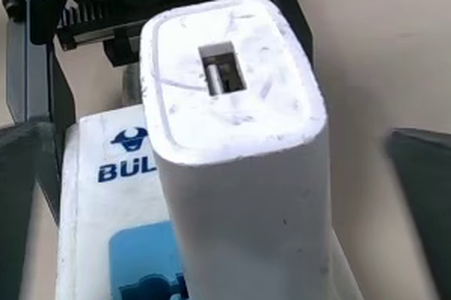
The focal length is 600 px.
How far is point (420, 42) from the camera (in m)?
0.224
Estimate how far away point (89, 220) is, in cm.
13.5
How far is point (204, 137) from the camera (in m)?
0.084
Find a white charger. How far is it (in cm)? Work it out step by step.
Pixel: (230, 89)
Opposite edges: (164, 196), (328, 163)
Apparent size = √((328 − 164)² + (196 − 163)²) = 167 px
Actual size ≈ 2.4 cm
Distance from the camera = focal length × actual size / apparent size = 600 × 2.4 / 167 = 8.6 cm
